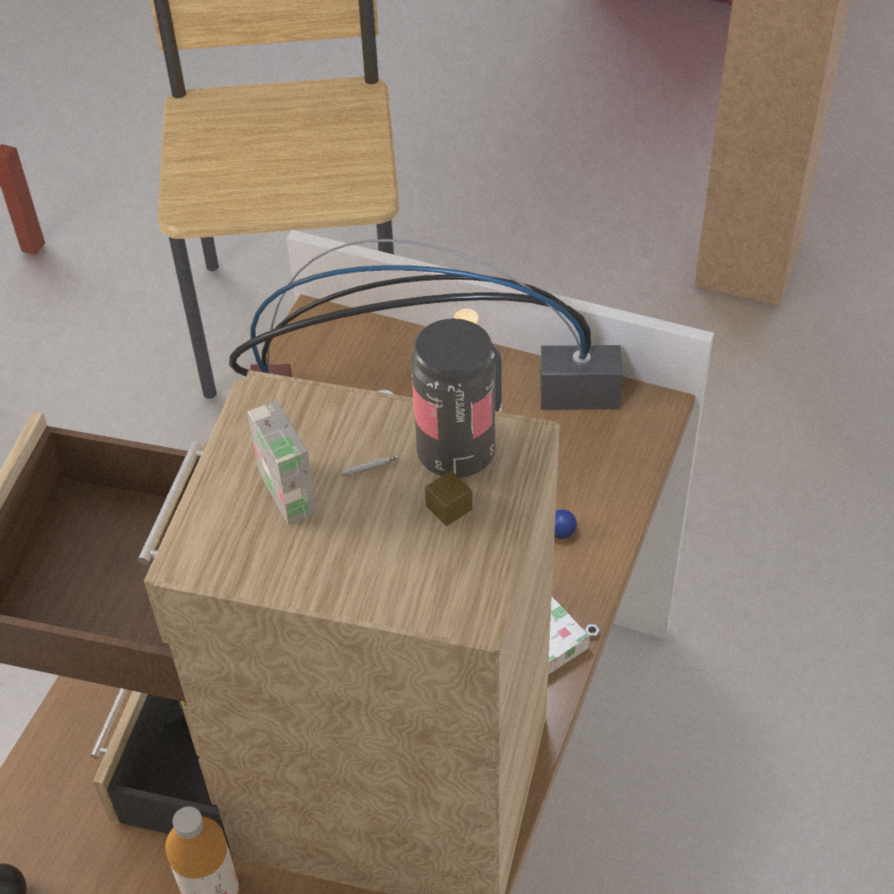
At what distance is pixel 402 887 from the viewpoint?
5.576ft

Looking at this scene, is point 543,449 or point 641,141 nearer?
point 543,449

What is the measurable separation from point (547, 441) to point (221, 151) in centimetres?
162.5

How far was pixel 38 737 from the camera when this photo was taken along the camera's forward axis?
1865mm

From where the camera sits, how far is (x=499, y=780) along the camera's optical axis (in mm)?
1460

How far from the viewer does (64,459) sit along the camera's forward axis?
167.2 cm

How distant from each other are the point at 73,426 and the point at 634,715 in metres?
1.26

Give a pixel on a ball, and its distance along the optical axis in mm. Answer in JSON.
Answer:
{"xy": [564, 524], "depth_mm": 2013}

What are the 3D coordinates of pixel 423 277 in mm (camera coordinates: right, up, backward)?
(-32, 229, -2059)

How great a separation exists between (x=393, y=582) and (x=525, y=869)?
4.006ft

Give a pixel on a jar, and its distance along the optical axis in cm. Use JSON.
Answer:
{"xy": [454, 397], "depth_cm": 132.0}

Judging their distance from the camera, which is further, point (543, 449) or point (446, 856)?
point (446, 856)

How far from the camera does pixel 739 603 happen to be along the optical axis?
2.73 meters

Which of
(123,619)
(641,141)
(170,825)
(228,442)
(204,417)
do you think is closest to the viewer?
(228,442)

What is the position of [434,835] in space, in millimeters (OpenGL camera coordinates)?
(-13, -404, -1580)

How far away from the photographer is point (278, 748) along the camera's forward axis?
1519 millimetres

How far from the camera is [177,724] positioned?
1863 mm

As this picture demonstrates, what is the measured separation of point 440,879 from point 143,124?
2.48 meters

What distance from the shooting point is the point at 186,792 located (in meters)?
1.80
